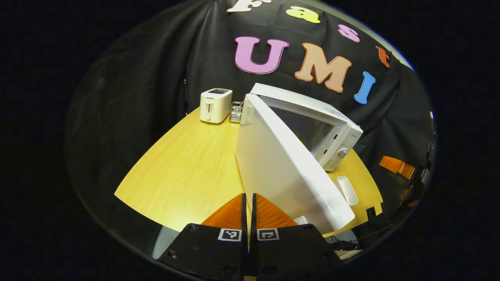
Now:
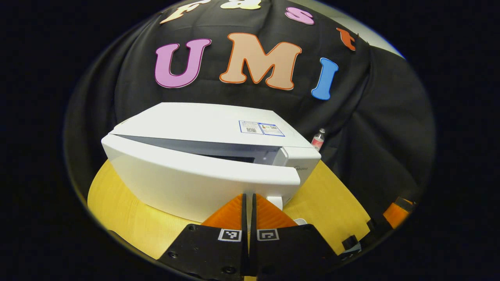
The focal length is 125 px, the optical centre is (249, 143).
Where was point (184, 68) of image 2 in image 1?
[265, 60]
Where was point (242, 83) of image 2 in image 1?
[309, 81]
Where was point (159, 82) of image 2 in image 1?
[239, 66]
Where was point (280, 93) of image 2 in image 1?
[333, 93]
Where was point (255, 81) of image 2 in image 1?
[318, 82]
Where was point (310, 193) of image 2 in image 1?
[347, 167]
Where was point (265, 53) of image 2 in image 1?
[327, 62]
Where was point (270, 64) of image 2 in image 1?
[329, 72]
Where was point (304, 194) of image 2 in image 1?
[343, 167]
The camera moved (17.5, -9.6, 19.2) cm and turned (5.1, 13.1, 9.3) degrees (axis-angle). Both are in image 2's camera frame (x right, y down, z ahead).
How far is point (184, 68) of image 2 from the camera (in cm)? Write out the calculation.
Match in image 1: (265, 60)
Lens distortion: too large to triangulate
Estimated depth ~ 43.2 cm
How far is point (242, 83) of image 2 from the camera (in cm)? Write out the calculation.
Match in image 1: (309, 81)
Lens distortion: too large to triangulate
Estimated depth ~ 50.3 cm
